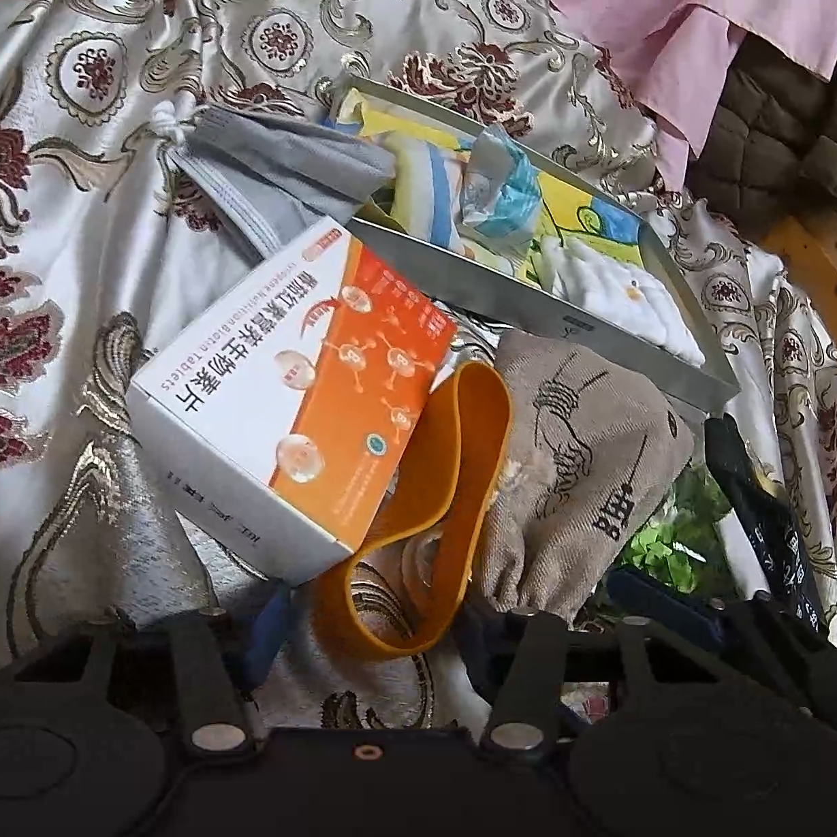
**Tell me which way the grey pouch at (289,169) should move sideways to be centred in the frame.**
Right.

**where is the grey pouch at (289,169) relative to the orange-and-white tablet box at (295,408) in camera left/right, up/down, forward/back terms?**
Left 1.5 cm, up 11.6 cm and forward 5.2 cm.

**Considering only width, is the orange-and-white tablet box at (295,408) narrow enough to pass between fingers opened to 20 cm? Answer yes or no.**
Yes.

